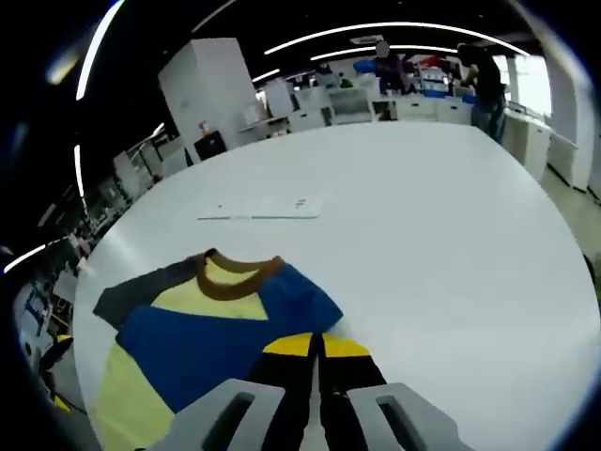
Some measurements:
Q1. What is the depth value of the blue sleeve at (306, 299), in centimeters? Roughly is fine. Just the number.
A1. 17

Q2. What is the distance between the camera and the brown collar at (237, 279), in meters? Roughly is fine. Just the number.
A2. 0.22

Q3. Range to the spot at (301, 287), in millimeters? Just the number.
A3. 185

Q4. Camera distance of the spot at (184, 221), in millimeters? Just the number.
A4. 412

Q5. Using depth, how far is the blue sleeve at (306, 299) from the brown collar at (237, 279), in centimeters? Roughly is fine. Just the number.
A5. 9

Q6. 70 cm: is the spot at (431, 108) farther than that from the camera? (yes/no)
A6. yes

